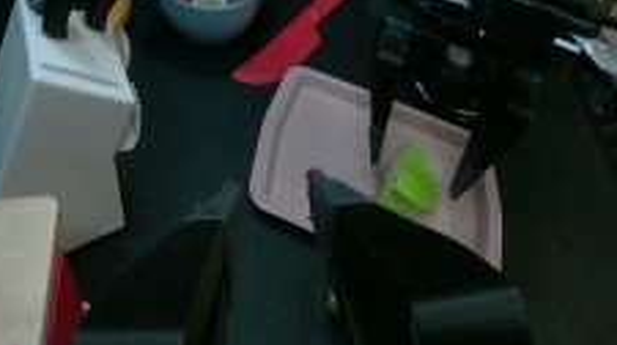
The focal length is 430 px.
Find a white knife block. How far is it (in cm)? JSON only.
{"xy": [53, 119], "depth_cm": 23.9}
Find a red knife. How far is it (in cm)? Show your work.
Location: (294, 31)
Edge pixels: (286, 26), (311, 54)
Span in pixels = sqrt((311 - 286)**2 + (54 - 26)**2) = 38 px
Physical span ~ 3.8 cm
Distance from the camera = focal length * physical span / span in pixels = 430 * 3.8 / 38 = 43.0 cm
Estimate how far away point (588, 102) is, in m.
0.459
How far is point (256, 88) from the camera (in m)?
0.414
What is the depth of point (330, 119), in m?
0.404
